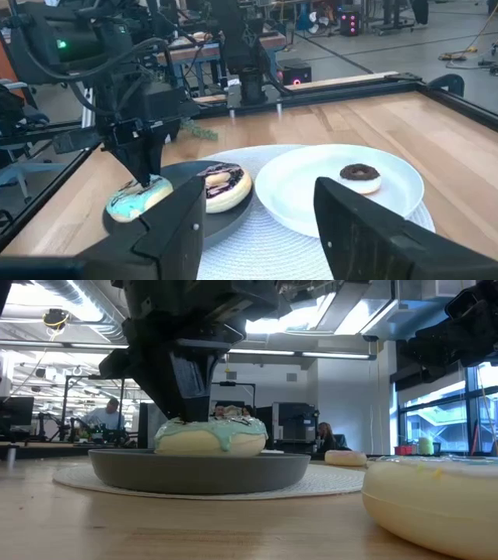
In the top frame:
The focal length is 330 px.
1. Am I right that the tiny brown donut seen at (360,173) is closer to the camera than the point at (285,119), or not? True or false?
true
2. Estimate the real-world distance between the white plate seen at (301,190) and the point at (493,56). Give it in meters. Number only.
4.065
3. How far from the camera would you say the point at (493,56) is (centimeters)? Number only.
353.1
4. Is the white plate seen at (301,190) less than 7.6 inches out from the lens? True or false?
false
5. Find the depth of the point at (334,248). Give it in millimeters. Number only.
93
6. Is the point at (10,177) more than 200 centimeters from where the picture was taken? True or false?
true
